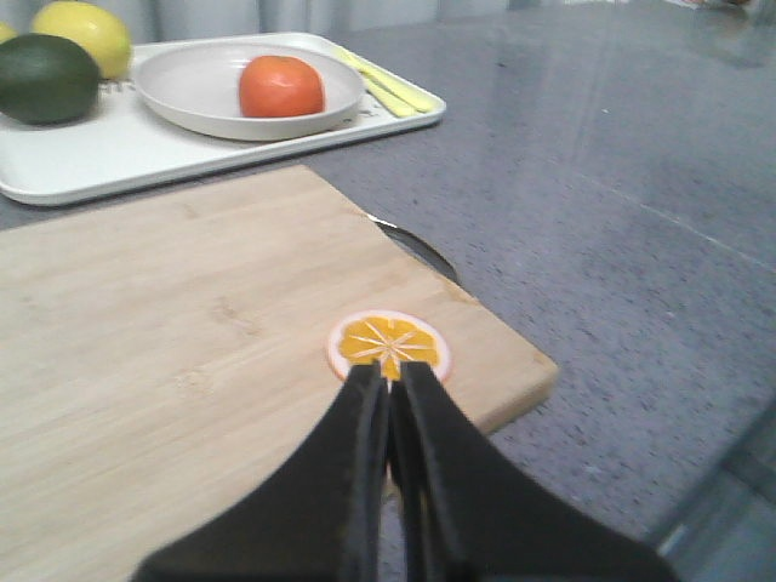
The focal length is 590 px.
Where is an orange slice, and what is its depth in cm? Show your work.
Position in the image: (392, 338)
Opposite edges: (328, 342), (448, 347)
Size in pixels = √((448 - 328)² + (347 - 342)²) = 120 px
Physical size ≈ 5.8 cm
Depth = focal length · physical size / size in pixels = 590 · 5.8 / 120 = 28.5 cm
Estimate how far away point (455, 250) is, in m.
0.393
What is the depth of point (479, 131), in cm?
56.6
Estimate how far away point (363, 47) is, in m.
0.758
